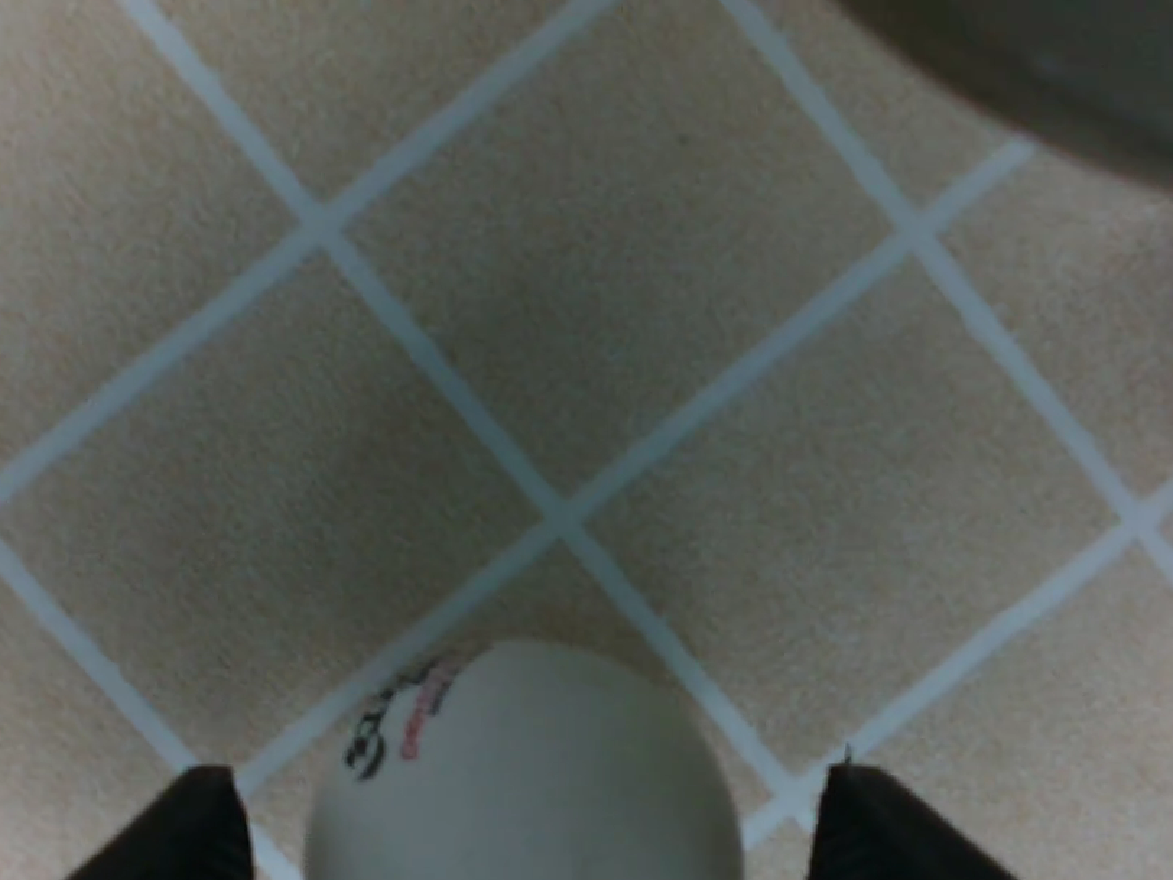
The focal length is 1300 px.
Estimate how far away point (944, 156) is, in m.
0.137
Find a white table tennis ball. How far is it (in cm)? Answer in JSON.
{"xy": [527, 835], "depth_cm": 10.5}
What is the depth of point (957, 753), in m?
0.141
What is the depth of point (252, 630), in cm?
13.6
